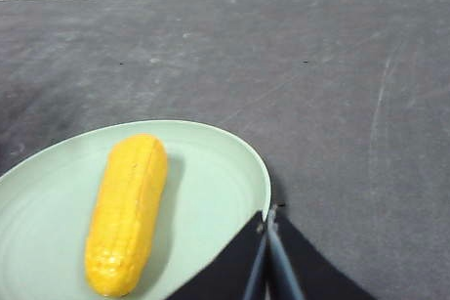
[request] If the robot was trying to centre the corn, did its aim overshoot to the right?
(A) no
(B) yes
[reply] (B) yes
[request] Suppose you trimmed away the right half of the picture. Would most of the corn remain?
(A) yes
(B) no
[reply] (A) yes
